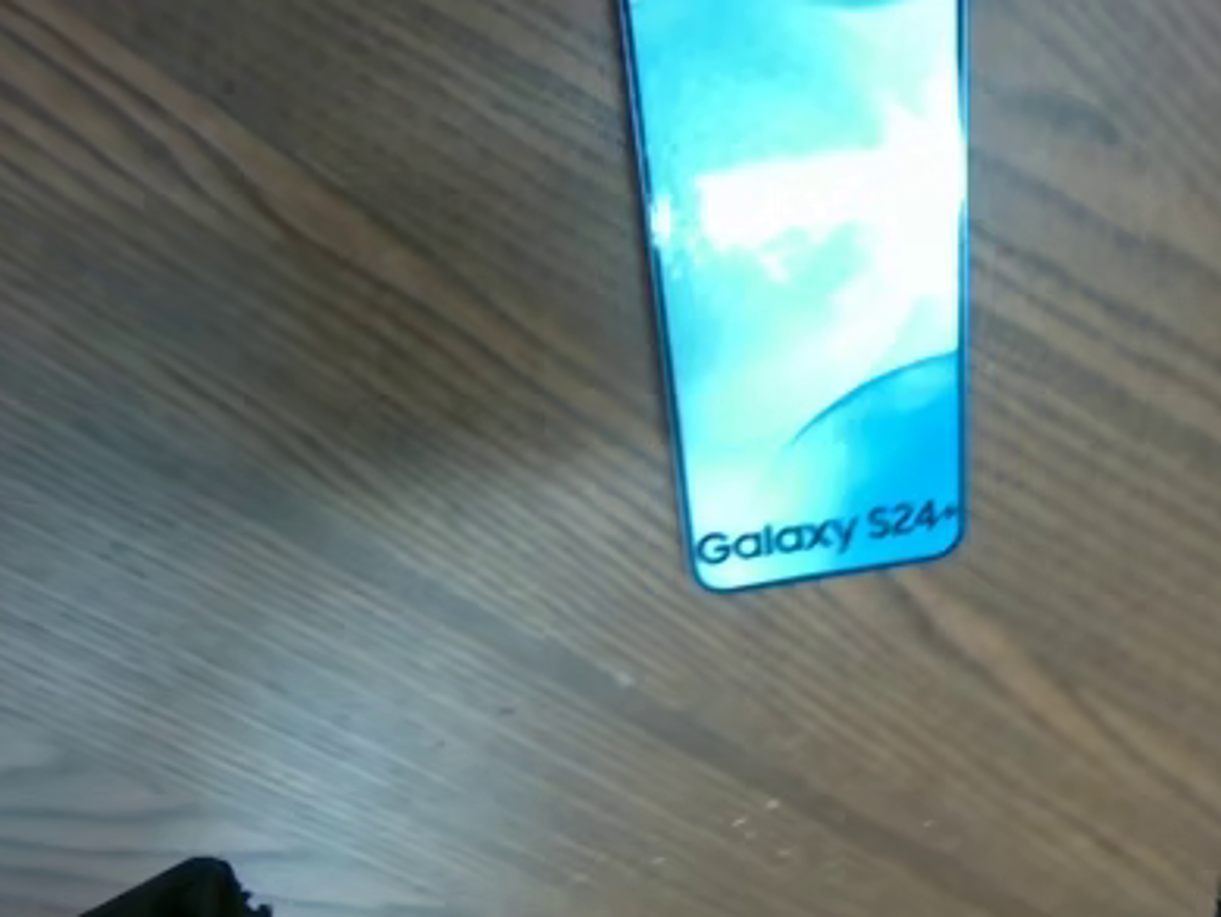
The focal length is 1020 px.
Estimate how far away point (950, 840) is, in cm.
33.0
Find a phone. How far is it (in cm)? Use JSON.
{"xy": [796, 86], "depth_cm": 22.1}
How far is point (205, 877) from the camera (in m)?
0.089
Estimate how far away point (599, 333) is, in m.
0.243
